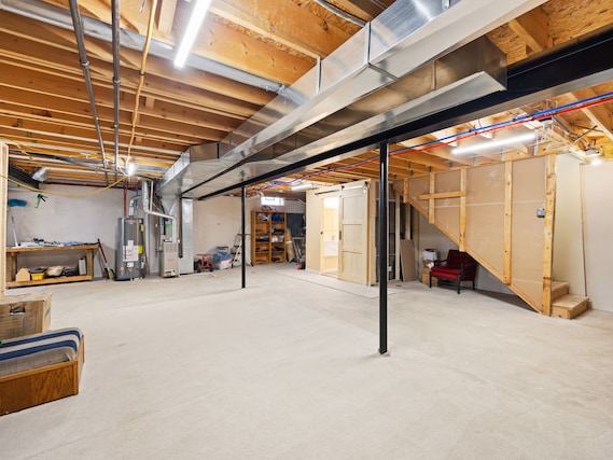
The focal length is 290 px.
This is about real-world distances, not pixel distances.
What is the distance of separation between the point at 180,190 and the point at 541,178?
21.1 ft

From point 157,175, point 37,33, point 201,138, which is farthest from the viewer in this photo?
point 157,175

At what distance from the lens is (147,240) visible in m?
7.69

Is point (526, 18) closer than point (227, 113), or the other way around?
point (526, 18)

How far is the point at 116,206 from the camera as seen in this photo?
7.35 metres

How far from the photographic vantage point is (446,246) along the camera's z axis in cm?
623

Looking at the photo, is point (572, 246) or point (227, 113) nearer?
point (227, 113)

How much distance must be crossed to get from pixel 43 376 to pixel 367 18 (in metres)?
3.09

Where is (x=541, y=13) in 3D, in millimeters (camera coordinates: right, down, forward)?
(1337, -1232, 1647)

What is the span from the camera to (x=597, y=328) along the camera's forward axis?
342 cm

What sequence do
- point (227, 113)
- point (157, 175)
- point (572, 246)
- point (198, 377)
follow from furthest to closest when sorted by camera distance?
1. point (157, 175)
2. point (572, 246)
3. point (227, 113)
4. point (198, 377)

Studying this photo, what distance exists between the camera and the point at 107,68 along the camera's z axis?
2.13 metres

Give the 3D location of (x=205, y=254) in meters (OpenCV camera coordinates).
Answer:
(-2.91, 0.71, 8.45)

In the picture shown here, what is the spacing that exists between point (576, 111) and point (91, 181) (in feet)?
28.7

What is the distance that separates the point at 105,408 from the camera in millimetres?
1981

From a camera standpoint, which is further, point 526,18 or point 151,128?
point 151,128

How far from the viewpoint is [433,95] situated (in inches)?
69.4

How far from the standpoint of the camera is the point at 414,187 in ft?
19.0

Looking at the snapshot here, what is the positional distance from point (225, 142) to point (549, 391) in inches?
150

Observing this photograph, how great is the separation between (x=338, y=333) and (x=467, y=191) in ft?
11.1

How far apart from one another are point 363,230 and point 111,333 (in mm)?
4510

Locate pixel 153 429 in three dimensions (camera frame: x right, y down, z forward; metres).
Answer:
(-0.92, 1.20, 1.78)

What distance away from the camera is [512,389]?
7.07ft
